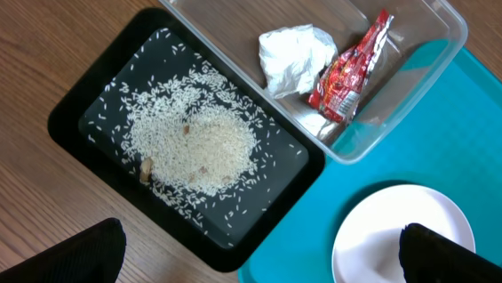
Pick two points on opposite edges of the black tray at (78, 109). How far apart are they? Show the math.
Real span ≈ 27.8 cm
Edge pixels: (95, 62), (278, 221)
Span in pixels = √((278 - 95)² + (221 - 62)²) = 242 px
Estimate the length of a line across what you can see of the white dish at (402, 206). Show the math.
Real span ≈ 18.0 cm
Edge pixels: (333, 275), (455, 203)
Span in pixels = √((455 - 333)² + (275 - 203)²) = 142 px
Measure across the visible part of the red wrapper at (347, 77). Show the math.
Real span ≈ 13.5 cm
Edge pixels: (325, 116), (386, 10)
Span in pixels = √((386 - 325)² + (116 - 10)²) = 122 px
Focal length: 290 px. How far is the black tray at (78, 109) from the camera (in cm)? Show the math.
Distance from the camera = focal length · real span / span in pixels = 290 · 27.8 / 242 = 33.3 cm
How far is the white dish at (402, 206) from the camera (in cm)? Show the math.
Distance from the camera = focal length · real span / span in pixels = 290 · 18.0 / 142 = 36.8 cm
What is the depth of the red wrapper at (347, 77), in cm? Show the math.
Distance from the camera = focal length · real span / span in pixels = 290 · 13.5 / 122 = 32.1 cm
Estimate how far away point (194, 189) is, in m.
0.358
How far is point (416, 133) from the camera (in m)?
0.376
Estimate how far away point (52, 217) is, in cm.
35.2
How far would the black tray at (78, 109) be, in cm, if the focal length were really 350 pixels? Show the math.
Distance from the camera = focal length · real span / span in pixels = 350 · 27.8 / 242 = 40.2 cm
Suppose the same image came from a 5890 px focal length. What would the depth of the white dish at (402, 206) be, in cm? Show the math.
Distance from the camera = focal length · real span / span in pixels = 5890 · 18.0 / 142 = 746.6 cm
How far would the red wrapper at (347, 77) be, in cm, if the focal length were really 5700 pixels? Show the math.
Distance from the camera = focal length · real span / span in pixels = 5700 · 13.5 / 122 = 630.7 cm
